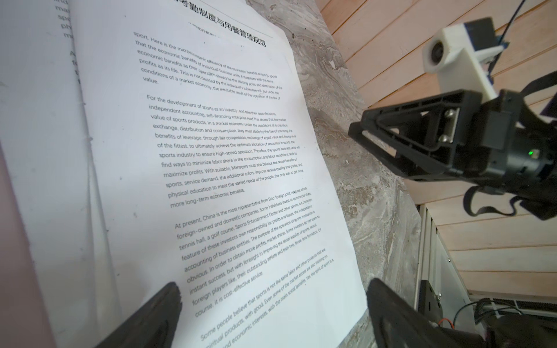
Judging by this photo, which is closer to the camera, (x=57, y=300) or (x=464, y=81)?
(x=57, y=300)

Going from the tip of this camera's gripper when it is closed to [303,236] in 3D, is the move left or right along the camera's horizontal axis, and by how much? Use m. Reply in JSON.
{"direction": "right", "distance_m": 0.031}

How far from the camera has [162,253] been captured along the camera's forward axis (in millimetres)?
117

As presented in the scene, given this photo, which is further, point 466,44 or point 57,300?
point 466,44

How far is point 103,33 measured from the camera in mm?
129

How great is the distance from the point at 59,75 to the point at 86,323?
12.4 centimetres

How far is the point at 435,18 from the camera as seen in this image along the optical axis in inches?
14.60

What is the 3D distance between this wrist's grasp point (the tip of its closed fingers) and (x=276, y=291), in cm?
7.5

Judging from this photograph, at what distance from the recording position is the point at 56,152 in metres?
0.100

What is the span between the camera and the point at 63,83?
11.0 centimetres

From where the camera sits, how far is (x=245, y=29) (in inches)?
9.20

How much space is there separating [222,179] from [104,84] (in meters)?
0.092

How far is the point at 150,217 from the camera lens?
0.118 metres

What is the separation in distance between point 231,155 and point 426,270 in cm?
44.9

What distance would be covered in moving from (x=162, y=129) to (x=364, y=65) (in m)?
0.494

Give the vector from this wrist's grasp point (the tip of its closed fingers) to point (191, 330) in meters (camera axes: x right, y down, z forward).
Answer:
(-0.048, 0.033, 0.022)

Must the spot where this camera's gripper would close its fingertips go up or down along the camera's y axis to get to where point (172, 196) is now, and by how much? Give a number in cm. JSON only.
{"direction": "up", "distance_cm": 4.0}

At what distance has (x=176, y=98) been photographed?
15.0cm

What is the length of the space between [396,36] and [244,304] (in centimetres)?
53.5

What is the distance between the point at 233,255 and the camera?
0.477ft

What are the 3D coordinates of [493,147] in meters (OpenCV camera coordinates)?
(0.166, -0.023, 0.147)

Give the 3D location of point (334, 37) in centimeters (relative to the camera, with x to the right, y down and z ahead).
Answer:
(14.9, -32.3, 47.7)

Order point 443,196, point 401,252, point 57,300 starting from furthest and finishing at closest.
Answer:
point 443,196, point 401,252, point 57,300

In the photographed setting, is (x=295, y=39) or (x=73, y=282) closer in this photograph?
(x=73, y=282)

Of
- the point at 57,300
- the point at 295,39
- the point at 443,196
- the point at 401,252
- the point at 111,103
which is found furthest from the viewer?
the point at 443,196

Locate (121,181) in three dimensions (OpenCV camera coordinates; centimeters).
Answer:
(-8.9, 0.1, 11.4)

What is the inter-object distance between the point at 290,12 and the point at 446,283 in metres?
0.610
